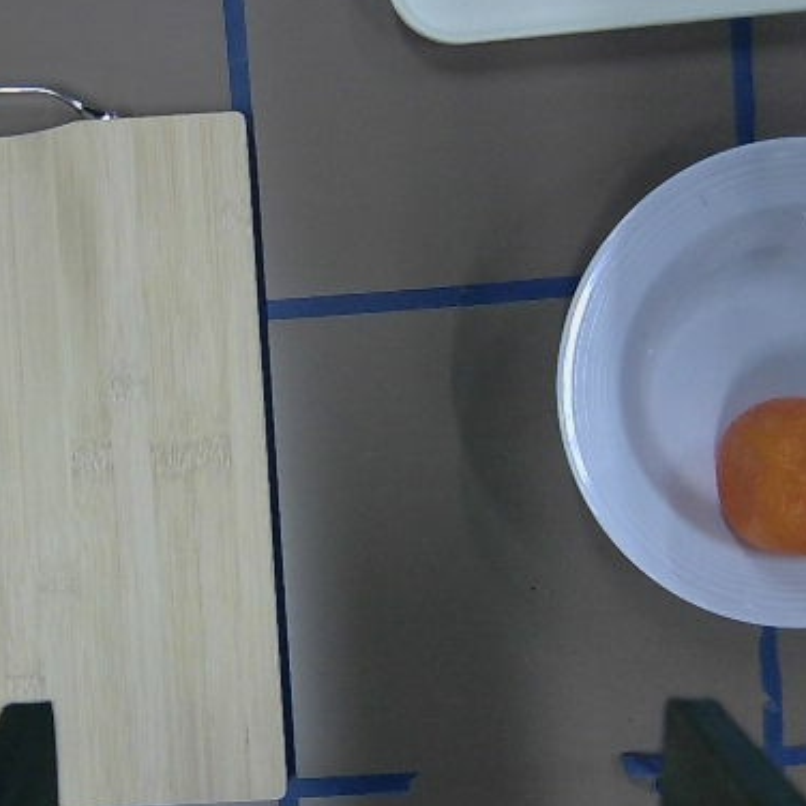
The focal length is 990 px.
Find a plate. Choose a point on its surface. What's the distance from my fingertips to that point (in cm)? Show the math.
Where the fingertips would meet: pixel (350, 727), depth ≈ 16.0 cm
Plate: pixel (785, 269), depth ≈ 46.8 cm
Ahead = object depth − fingertip depth = 46.8 − 16.0 = 30.8 cm
Right of the fingertips ≈ 22.9 cm
Down from the fingertips ≈ -10.5 cm
Distance = √(ahead² + right² + down²) = √(30.8² + 22.9² + (-10.5)²) = 39.8 cm
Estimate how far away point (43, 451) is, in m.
0.48
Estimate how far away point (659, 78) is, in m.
0.47
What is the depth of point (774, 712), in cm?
48.8
